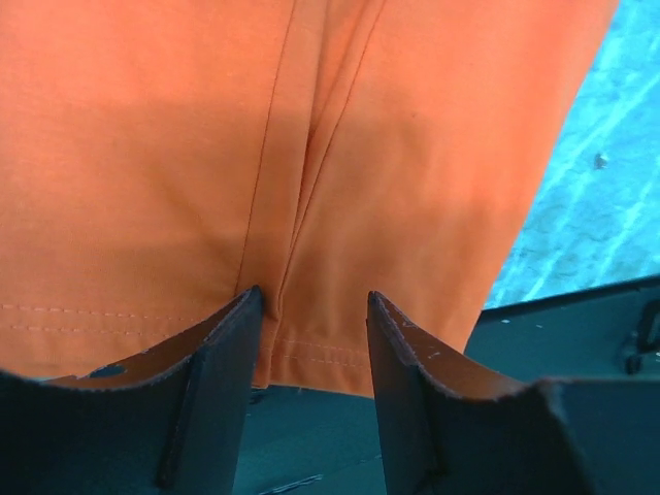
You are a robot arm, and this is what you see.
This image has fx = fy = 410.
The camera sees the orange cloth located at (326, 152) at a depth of 5.9in.
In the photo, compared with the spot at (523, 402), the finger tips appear higher.
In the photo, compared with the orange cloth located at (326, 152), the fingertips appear lower.
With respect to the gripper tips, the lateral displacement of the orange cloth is 0.2in to the right.
